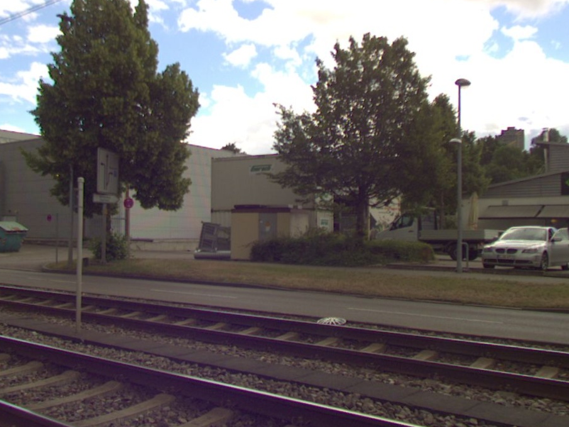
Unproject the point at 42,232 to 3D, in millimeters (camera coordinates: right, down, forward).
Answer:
(-21473, 1700, 53701)

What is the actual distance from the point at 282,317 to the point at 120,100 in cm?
1526

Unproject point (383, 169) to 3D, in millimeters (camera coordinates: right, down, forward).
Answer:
(3399, -1498, 22429)

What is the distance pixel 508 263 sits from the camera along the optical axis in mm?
20374

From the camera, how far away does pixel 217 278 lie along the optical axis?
807 inches

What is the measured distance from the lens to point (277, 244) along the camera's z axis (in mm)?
26958

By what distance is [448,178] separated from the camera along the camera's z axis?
23664 mm

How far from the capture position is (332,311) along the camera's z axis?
12.9m

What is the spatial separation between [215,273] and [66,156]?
7.86m

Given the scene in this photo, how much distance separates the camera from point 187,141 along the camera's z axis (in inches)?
1034

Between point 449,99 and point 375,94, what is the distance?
2049 centimetres

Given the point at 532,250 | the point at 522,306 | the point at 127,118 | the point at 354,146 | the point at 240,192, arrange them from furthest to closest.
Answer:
the point at 240,192 → the point at 127,118 → the point at 354,146 → the point at 532,250 → the point at 522,306

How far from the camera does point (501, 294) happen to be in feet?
51.9

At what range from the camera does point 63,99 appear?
24.2 metres

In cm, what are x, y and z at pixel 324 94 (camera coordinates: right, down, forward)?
(148, -443, 2429)

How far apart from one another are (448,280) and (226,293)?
241 inches

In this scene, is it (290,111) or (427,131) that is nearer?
(427,131)

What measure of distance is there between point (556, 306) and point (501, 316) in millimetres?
2027

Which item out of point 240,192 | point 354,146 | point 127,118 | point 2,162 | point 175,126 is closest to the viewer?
point 354,146

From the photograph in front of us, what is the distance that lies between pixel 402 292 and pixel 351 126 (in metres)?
8.21

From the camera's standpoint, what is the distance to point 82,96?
24.7m

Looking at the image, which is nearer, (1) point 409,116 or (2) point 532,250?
(2) point 532,250

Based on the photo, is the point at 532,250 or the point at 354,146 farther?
the point at 354,146
